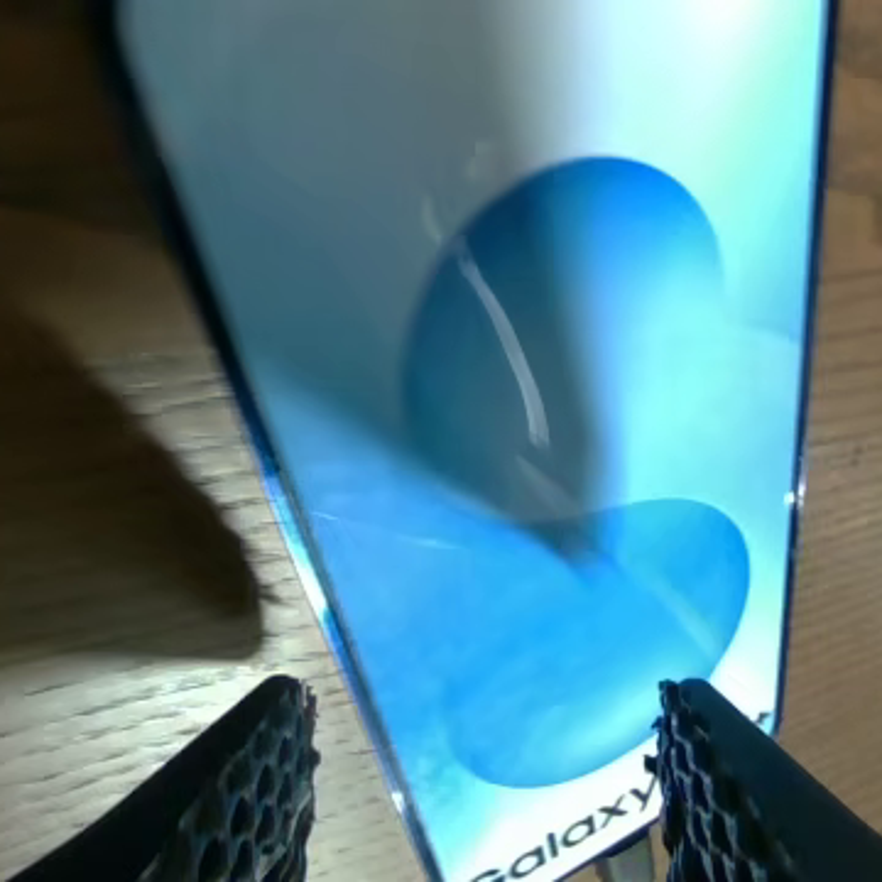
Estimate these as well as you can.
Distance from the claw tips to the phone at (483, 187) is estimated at 0.061 meters.
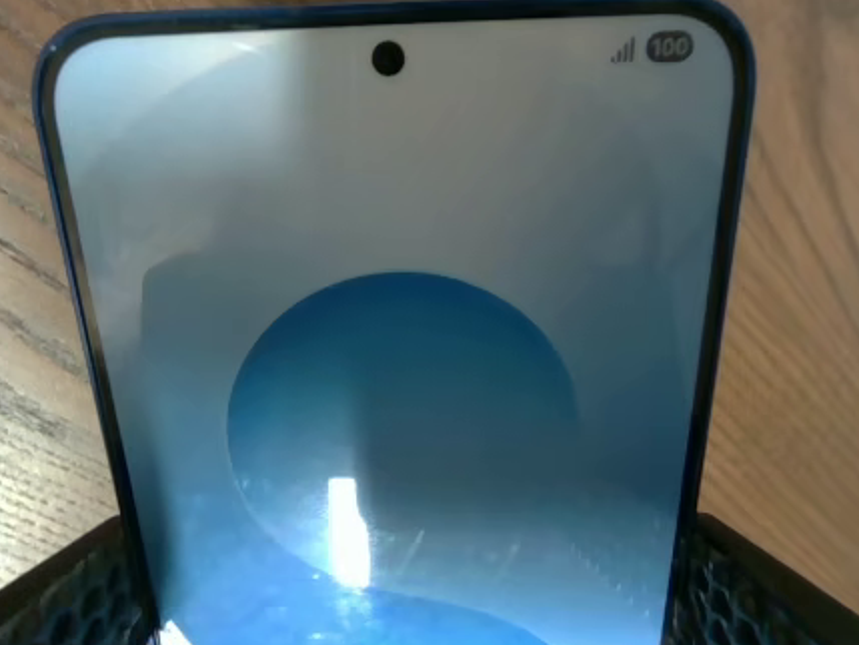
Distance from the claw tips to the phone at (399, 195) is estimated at 0.054 meters.
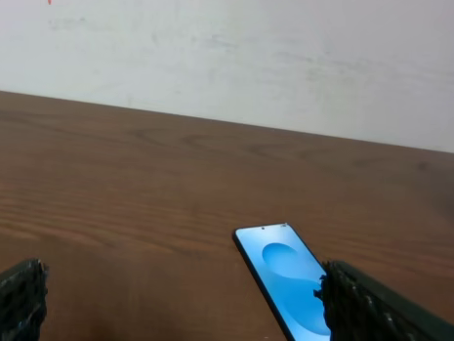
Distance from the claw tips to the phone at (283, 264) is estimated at 0.253 meters.
